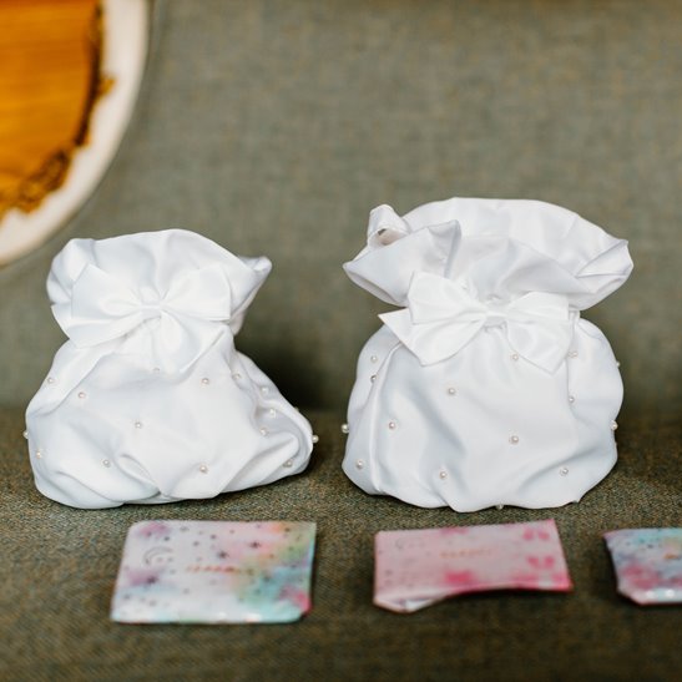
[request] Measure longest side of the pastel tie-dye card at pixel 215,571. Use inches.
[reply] I'd put the pastel tie-dye card at pixel 215,571 at 3.9 inches.
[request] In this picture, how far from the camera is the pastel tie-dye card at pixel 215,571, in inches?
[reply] That's 30.1 inches.
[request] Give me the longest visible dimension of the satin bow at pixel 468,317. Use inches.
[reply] Roughly 4.0 inches at its longest.
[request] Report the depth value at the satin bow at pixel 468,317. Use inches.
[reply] The satin bow at pixel 468,317 sits about 32.5 inches away.
